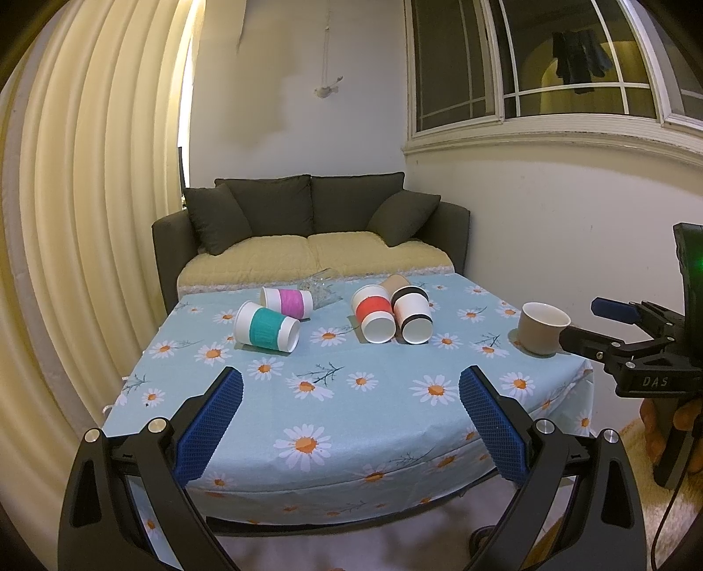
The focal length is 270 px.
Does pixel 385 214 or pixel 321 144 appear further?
pixel 321 144

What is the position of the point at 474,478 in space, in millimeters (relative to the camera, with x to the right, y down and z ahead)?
(231, 351, 388)

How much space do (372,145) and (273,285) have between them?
114.0 centimetres

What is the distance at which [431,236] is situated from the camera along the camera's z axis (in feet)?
4.084

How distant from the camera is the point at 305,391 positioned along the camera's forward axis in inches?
13.31

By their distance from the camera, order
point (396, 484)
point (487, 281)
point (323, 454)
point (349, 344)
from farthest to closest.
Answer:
1. point (487, 281)
2. point (349, 344)
3. point (396, 484)
4. point (323, 454)

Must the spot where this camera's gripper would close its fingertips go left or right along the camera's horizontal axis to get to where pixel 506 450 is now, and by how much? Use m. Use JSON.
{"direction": "right", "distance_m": 0.050}

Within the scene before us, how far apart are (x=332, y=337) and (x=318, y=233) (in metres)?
1.135

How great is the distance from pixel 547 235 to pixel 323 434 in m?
0.879

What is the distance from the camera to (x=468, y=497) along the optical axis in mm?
503

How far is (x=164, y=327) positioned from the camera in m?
0.463

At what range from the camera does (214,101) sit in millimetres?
1188

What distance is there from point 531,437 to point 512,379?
34.4 cm

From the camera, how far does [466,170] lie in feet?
3.509

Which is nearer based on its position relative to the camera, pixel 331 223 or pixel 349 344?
pixel 349 344

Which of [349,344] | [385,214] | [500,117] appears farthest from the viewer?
[385,214]

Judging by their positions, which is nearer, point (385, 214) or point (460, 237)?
point (460, 237)

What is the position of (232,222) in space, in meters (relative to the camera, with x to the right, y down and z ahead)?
(-0.556, -0.328, 1.141)

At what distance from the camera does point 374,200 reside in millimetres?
1434

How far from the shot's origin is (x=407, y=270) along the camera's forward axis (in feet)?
3.512

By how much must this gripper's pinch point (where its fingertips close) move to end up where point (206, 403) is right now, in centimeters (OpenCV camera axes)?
(-5.2, 0.5, -4.9)

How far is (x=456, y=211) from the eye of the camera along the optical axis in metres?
1.092

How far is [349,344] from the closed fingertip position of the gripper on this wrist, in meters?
0.320

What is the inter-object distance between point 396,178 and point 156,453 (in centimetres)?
159.2

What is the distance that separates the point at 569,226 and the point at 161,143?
1.902 m

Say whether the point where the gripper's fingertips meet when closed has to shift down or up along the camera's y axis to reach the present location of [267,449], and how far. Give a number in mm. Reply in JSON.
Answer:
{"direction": "down", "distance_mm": 132}

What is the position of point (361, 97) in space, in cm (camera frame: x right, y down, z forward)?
(6.0, -123.6, 138.3)
